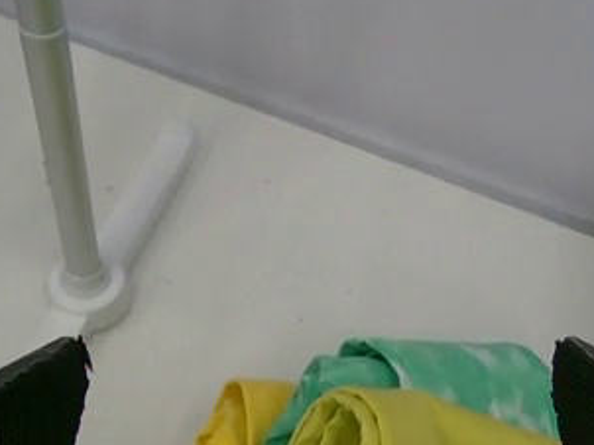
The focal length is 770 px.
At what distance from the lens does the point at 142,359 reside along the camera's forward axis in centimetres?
57.5

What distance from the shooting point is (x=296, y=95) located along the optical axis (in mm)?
769

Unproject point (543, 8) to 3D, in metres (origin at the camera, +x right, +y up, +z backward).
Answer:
(0.203, 0.175, -0.626)

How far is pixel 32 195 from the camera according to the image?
0.645 m

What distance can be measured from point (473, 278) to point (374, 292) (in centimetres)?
9.7

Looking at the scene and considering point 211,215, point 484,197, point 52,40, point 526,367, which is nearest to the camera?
point 52,40

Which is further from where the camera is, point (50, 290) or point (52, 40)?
point (50, 290)

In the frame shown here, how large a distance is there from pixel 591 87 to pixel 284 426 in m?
0.431

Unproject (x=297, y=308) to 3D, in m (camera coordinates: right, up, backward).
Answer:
(0.001, -0.070, -0.631)

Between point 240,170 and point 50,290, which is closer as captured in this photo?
point 50,290

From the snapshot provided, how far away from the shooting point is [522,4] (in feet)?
2.065

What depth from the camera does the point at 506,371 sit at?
477 millimetres

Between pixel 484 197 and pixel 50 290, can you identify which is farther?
pixel 484 197

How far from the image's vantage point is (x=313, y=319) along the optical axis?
0.625 metres

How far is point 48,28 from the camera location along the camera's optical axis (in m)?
0.389

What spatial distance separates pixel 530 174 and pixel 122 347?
42.8 centimetres

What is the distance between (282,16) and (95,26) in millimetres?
199

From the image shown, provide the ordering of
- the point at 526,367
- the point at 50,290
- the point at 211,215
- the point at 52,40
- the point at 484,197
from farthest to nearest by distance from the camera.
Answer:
the point at 484,197 > the point at 211,215 > the point at 50,290 > the point at 526,367 > the point at 52,40

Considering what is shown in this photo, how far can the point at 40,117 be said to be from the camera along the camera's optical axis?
1.434 feet

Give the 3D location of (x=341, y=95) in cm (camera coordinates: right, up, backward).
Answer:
(4.4, 12.3, -75.4)

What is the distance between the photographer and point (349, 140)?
76.6 cm

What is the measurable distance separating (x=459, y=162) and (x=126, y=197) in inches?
13.00

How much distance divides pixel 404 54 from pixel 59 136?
1.174ft
